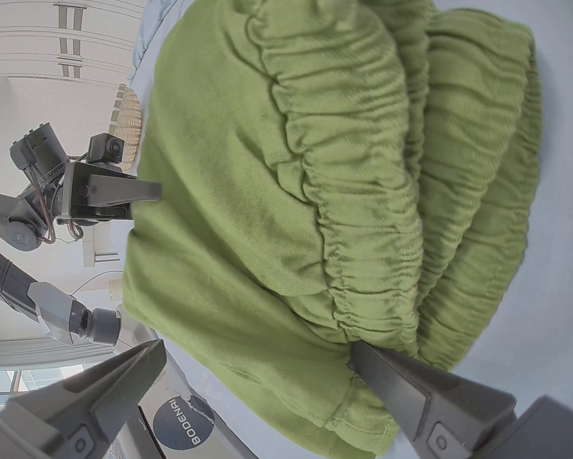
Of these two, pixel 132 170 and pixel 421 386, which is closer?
pixel 421 386

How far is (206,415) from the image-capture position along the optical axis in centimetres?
18.9

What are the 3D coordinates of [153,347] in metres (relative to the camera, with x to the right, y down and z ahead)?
(-0.057, 0.052, 0.070)

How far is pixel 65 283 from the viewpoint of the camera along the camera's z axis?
78.99 inches

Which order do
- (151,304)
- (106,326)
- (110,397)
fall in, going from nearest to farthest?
(110,397), (151,304), (106,326)

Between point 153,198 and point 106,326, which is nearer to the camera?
point 153,198

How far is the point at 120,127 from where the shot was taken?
1.085 feet

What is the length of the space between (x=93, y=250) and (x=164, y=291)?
362.1cm

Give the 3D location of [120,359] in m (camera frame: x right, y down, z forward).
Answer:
(-0.062, 0.050, 0.053)

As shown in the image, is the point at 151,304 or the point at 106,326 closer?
the point at 151,304

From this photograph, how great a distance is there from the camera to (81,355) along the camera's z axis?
191.5 cm

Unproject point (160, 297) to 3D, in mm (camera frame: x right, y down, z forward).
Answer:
(-92, 50, 129)

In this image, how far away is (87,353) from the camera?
2.00 m

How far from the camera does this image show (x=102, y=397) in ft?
0.11

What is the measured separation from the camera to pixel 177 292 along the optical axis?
12.2 cm

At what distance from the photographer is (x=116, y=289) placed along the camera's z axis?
258.4cm

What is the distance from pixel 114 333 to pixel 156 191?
16.18 inches

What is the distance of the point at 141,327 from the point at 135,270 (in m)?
0.29

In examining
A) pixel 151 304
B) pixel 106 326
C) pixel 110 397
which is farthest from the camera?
pixel 106 326

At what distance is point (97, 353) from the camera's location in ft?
6.95

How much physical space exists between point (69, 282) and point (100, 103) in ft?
8.87

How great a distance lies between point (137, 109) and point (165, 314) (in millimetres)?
505

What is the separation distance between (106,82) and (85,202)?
256.3cm
